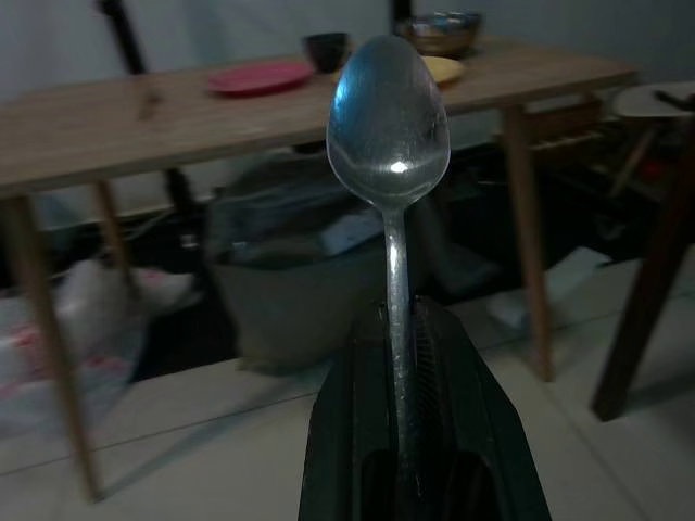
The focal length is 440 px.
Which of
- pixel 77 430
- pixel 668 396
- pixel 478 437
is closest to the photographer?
pixel 478 437

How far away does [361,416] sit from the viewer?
0.226 ft

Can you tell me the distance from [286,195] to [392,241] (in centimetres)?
89.2

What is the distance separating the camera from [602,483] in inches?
31.80

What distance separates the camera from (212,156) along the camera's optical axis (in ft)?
1.879

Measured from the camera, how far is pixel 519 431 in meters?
0.069

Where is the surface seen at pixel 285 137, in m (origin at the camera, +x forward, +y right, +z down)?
(0.579, -0.084, -0.150)

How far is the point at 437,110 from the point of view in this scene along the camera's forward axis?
0.127 m

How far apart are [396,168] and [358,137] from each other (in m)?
0.014

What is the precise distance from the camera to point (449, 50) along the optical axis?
0.857 metres

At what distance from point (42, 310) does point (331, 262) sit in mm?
486

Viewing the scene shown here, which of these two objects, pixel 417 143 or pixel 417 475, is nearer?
pixel 417 475

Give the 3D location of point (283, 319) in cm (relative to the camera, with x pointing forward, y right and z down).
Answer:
(94.1, -13.8, 14.0)

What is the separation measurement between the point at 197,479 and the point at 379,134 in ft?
3.101

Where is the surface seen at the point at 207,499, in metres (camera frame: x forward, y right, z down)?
(0.840, -0.268, 0.467)

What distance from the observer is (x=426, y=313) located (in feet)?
0.299

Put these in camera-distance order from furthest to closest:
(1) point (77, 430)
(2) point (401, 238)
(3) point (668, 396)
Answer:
(3) point (668, 396) → (1) point (77, 430) → (2) point (401, 238)

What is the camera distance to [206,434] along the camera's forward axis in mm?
964

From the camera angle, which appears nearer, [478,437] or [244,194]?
[478,437]

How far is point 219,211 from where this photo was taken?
3.295ft

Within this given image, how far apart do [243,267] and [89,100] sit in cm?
44.8

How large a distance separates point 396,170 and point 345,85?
3.2 centimetres

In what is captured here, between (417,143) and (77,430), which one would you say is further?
(77,430)
